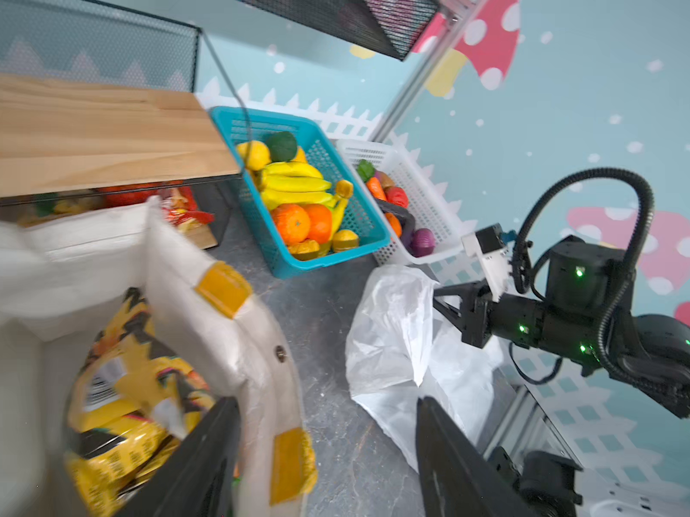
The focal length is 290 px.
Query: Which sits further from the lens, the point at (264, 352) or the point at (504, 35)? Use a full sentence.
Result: Of the pair the point at (504, 35) and the point at (264, 352), the one farther out is the point at (504, 35).
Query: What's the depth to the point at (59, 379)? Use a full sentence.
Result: From where the picture was taken, the point at (59, 379) is about 30 cm away.
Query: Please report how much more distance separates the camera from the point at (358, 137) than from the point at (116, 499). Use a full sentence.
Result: In this image, the point at (358, 137) is behind the point at (116, 499) by roughly 66 cm.
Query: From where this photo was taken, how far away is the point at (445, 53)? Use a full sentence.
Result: From the lens, the point at (445, 53) is about 72 cm away.
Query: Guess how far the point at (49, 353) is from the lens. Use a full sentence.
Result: The camera is separated from the point at (49, 353) by 31 cm.
